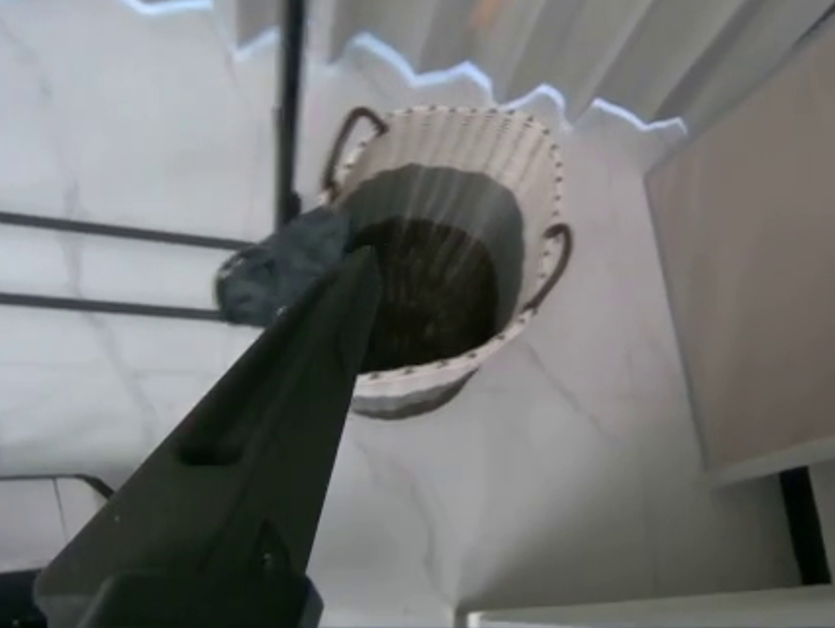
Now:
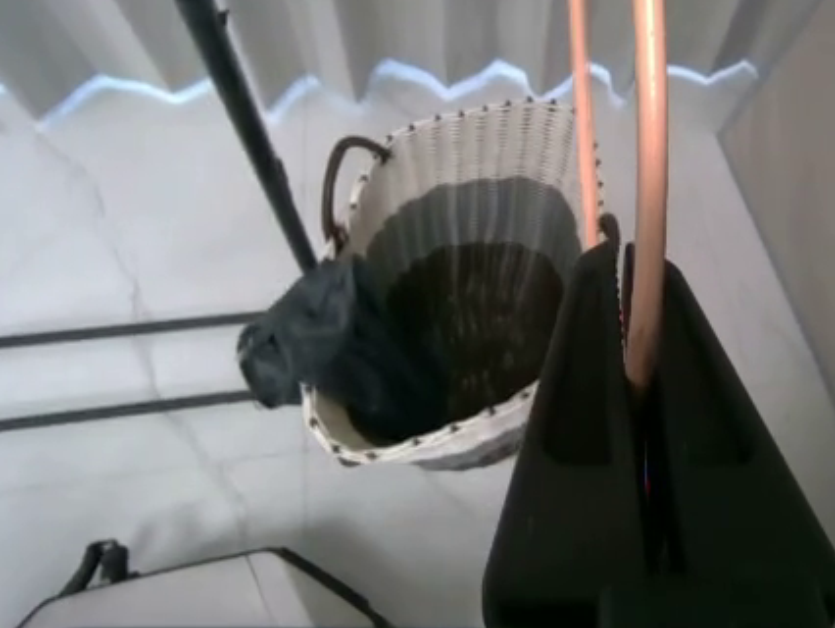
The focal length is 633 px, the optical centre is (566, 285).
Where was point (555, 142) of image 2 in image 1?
[522, 153]
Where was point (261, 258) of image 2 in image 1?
[214, 189]
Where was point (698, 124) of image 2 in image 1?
[629, 162]
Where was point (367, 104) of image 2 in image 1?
[337, 68]
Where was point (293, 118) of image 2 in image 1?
[260, 62]
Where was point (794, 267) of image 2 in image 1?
[685, 302]
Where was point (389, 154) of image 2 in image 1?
[385, 128]
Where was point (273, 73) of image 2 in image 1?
[253, 15]
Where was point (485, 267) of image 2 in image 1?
[427, 244]
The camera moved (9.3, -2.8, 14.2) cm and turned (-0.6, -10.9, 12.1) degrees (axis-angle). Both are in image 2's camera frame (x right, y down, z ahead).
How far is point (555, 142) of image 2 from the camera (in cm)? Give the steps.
Same point in image 1: (522, 153)
Lens distortion: small
With the camera's turn undone = (522, 153) rotated by (0.6, 10.9, -12.1) degrees = (614, 145)
Parallax in x = 614 - 555 = 59 px
Pixels from centre = 614 - 566 = 48 px
Depth = (focal length * move right - pixels from centre * move ahead) / parallax = (633 * 9.3 - 48 * 14.2) / 59 = (5886.9 - 681.6) / 59 = 5205.3 / 59 = 88.2 cm
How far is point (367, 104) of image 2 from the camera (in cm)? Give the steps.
Same point in image 1: (337, 68)
Lens distortion: small
With the camera's turn undone = (337, 68) rotated by (0.6, 10.9, -12.1) degrees = (426, 110)
Parallax in x = 426 - 367 = 59 px
Pixels from centre = 426 - 566 = -140 px
Depth = (focal length * move right - pixels from centre * move ahead) / parallax = (633 * 9.3 - (-140) * 14.2) / 59 = (5886.9 - (-1988)) / 59 = 7874.9 / 59 = 133.5 cm
